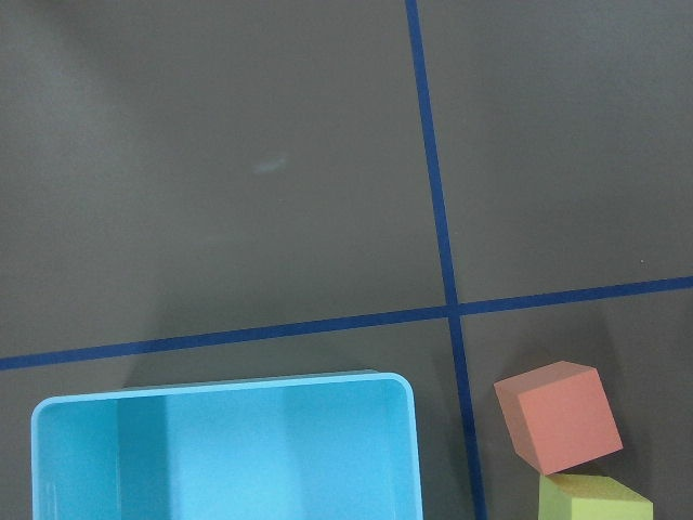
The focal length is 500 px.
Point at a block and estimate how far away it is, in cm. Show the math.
Pixel: (557, 412)
Edges: (542, 367), (574, 465)
Size in the image = sqrt((574 - 542)**2 + (465 - 367)**2) = 103 px
Physical size ~ 7.7 cm
Depth = focal length * physical size / size in the image = 500 * 7.7 / 103 = 37.4 cm
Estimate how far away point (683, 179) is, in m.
0.443
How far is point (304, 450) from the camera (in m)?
0.411
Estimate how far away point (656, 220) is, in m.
0.439
